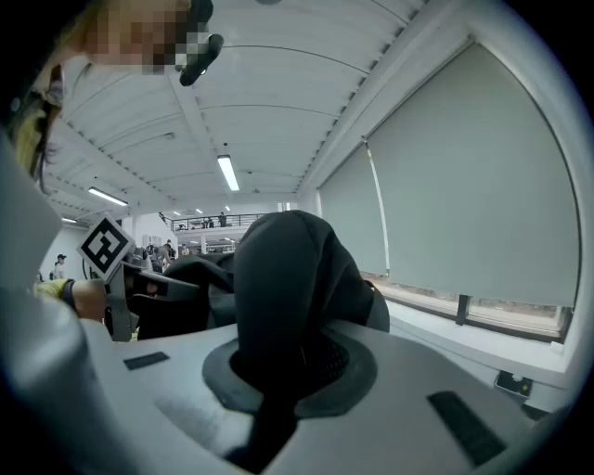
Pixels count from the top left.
please estimate depth for the spot at (400, 239)
1.29 m
Compute the depth of the spot at (319, 182) in camera coordinates.
2.99 m
Find the depth of the spot at (174, 208).
3.37 m
What's farther from the viewpoint: the spot at (226, 177) or the spot at (217, 190)?
The spot at (217, 190)
Could you estimate how far the spot at (290, 143) is from the camera?
2.09 m
